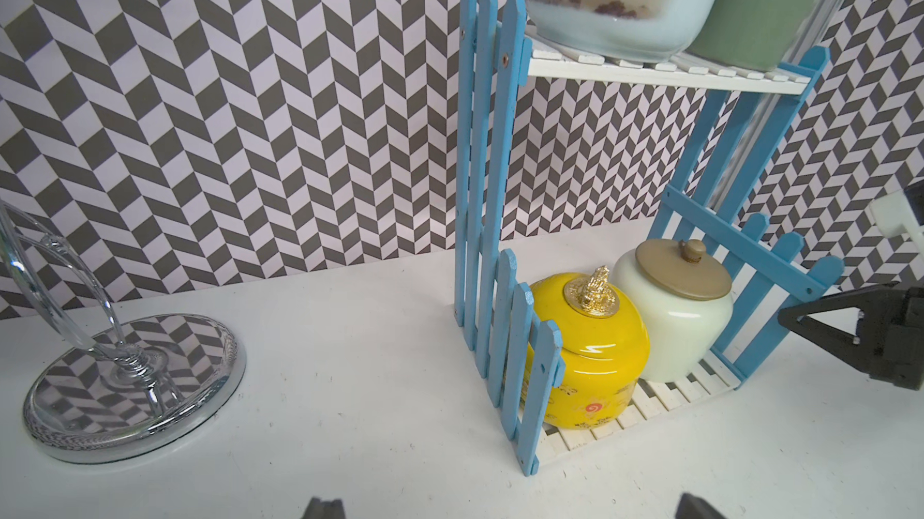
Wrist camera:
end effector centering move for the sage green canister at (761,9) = right: 7.9 inches, up: 6.4 inches
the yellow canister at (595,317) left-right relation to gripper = right
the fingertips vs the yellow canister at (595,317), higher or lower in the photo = lower
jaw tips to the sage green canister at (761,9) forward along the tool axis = 10.6 inches
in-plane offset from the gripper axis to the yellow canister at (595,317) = right: 3.4 inches, down: 2.0 inches
